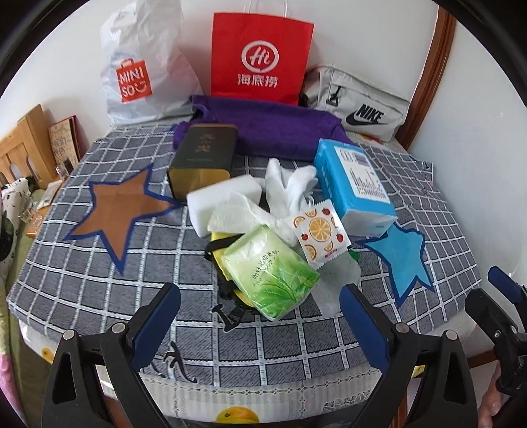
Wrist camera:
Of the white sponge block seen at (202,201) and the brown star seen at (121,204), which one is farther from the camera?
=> The farther one is the brown star.
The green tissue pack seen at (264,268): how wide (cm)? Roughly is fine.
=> Approximately 5 centimetres.
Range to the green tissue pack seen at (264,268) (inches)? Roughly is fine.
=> It's about 6 inches away.
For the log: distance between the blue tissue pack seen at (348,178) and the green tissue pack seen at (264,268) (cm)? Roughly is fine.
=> They're about 18 centimetres apart.
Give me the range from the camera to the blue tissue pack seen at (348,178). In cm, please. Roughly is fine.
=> 25 centimetres.
